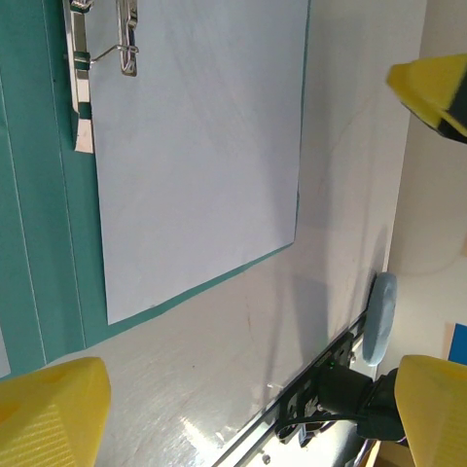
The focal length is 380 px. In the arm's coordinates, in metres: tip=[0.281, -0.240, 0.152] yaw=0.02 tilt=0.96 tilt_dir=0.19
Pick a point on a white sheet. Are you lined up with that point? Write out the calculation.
White sheet: at (198, 133)
Going straight down, the gripper lands at: (6, 263)
Gap right in the image ~ 0.126 m
Gap up in the image ~ 0.048 m
Image right, in the arm's axes = (cos(yaw), sin(yaw)) = (cos(0.02), sin(0.02)) = (1.000, 0.020)
Image up, in the arm's axes = (-sin(yaw), cos(yaw)) = (-0.020, 1.000)
Move = gap right * image right + gap up * image up = 0.126 * (1.000, 0.020) + 0.048 * (-0.020, 1.000) = (0.125, 0.051) m
New position = tip + move = (0.281, -0.240) + (0.125, 0.051) = (0.406, -0.189) m
Distance to move = sqrt(0.125**2 + 0.051**2) = 0.135 m
Lined up (within 0.02 m)? 0.135 >= 0.02, so no
